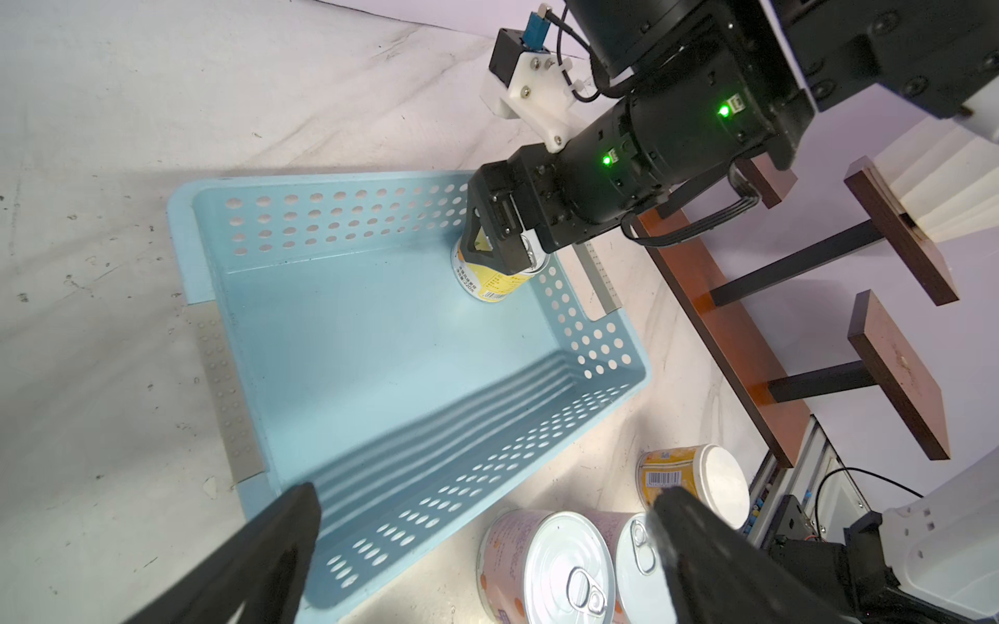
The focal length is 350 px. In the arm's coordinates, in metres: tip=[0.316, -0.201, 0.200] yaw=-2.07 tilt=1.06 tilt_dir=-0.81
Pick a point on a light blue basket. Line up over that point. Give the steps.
Light blue basket: at (418, 393)
Spot straight below the gripper: (362, 515)
Error right in the picture ≈ 0.029 m
Error up in the picture ≈ 0.081 m
Picture right, in the arm's axes = (cos(yaw), sin(yaw)) = (cos(-2.07), sin(-2.07)) = (-0.479, -0.878)
Picture up, in the arm's axes = (-sin(yaw), cos(yaw)) = (0.878, -0.479)
Move = error right · picture right + error up · picture up = 0.029 · (-0.479, -0.878) + 0.081 · (0.878, -0.479) = (0.057, -0.064) m
New position = tip + move = (0.316, -0.201) + (0.057, -0.064) = (0.373, -0.265) m
Length of the move = √(0.057² + (-0.064)²) = 0.086 m
Lined up to begin with (within 0.02 m)? 0.086 ≥ 0.02, so no
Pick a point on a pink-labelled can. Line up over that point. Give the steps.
Pink-labelled can: at (546, 568)
Spot straight below the gripper: (362, 515)
Error right in the picture ≈ 0.108 m
Error up in the picture ≈ -0.029 m
Picture right, in the arm's axes = (cos(yaw), sin(yaw)) = (cos(-2.07), sin(-2.07)) = (-0.479, -0.878)
Picture up, in the arm's axes = (-sin(yaw), cos(yaw)) = (0.878, -0.479)
Move = error right · picture right + error up · picture up = 0.108 · (-0.479, -0.878) + (-0.029) · (0.878, -0.479) = (-0.077, -0.081) m
New position = tip + move = (0.316, -0.201) + (-0.077, -0.081) = (0.239, -0.282) m
Length of the move = √((-0.077)² + (-0.081)²) = 0.112 m
Lined up to begin with (within 0.02 m)? 0.112 ≥ 0.02, so no
